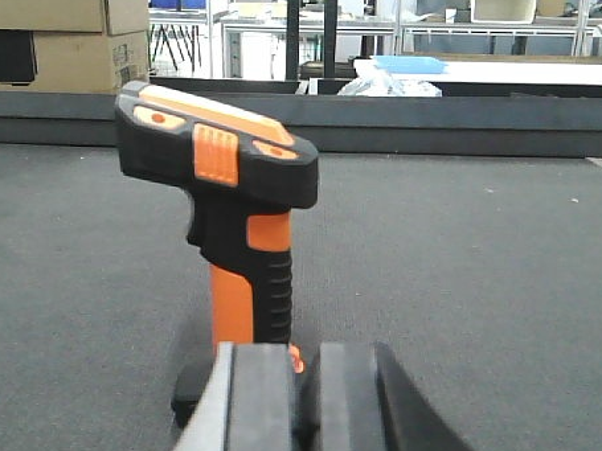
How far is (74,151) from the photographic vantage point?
94.9cm

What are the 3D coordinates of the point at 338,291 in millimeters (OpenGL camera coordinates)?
(30, -54, -537)

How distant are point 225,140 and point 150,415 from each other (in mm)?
173

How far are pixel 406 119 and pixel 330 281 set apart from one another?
46.7 cm

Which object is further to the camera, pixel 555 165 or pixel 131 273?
pixel 555 165

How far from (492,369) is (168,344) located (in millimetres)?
218

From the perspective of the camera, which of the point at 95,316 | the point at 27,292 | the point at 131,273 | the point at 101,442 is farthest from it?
the point at 131,273

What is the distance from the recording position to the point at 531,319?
1.624 ft

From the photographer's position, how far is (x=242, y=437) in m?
0.091

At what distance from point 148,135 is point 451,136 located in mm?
723

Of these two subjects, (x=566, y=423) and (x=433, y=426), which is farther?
(x=566, y=423)

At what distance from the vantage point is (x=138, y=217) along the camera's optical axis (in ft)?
2.284

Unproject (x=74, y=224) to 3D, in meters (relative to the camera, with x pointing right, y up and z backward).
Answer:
(-0.232, 0.001, -0.677)

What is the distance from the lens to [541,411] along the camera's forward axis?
388 mm

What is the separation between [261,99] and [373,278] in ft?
1.565

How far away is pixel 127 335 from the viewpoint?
467mm

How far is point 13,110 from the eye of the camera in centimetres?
96.9

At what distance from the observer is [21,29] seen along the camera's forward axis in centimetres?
95.9

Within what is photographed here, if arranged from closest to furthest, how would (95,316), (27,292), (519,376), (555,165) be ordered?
(519,376), (95,316), (27,292), (555,165)

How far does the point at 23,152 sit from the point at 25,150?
0.056ft

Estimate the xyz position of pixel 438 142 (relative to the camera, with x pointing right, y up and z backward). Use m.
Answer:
(0.202, 0.122, -0.961)

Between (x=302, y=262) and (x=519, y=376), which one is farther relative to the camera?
(x=302, y=262)

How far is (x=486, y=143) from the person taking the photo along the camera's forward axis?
958mm
